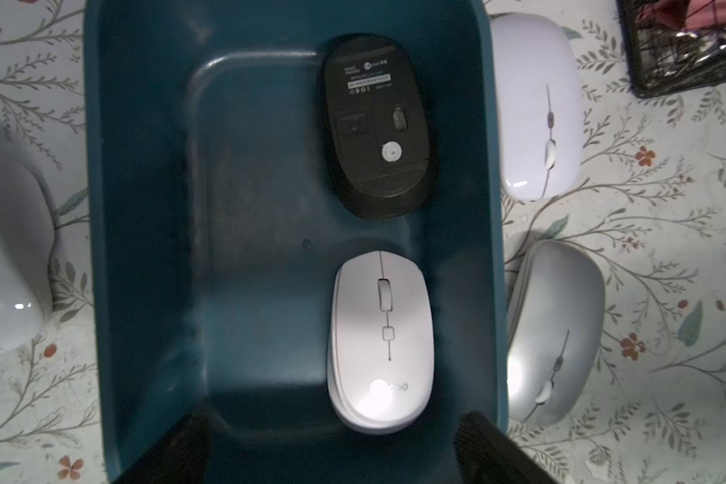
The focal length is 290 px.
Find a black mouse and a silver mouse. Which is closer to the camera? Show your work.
Black mouse: at (374, 111), depth ≈ 15.1 cm
Silver mouse: at (557, 306), depth ≈ 17.4 cm
Depths: 15.1 < 17.4
Answer: black mouse
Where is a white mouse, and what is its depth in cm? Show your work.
Position in the image: (379, 371)
Edges: (329, 341), (433, 344)
Size in the image = √((433 − 329)² + (344 − 341)²) = 104 px
Actual size ≈ 5.6 cm
Distance = focal length × actual size / size in the image = 290 × 5.6 / 104 = 15.6 cm
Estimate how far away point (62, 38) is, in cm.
16.7
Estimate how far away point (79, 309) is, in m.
0.17
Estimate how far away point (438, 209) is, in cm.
15.9
